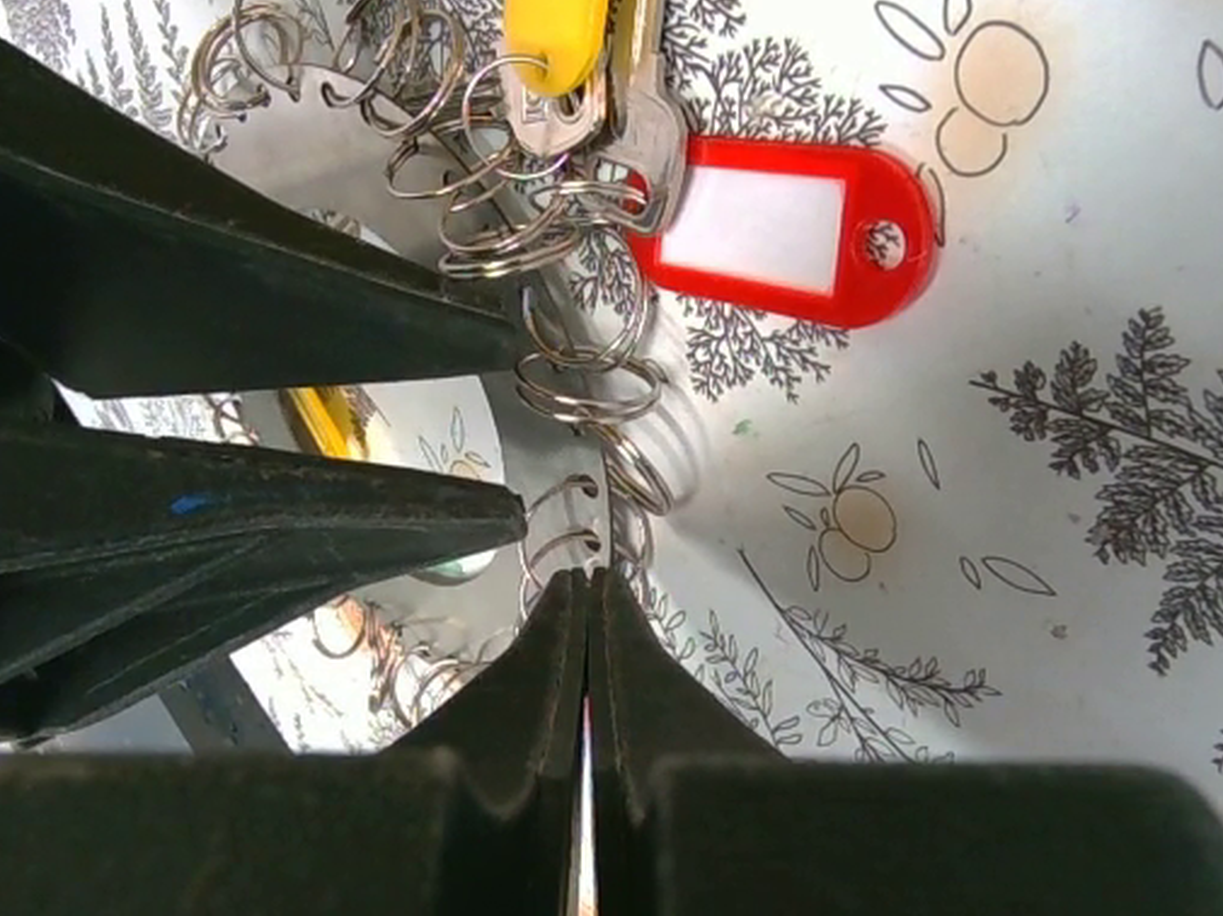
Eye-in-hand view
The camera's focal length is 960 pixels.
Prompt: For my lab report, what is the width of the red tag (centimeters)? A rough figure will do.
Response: 2 centimeters

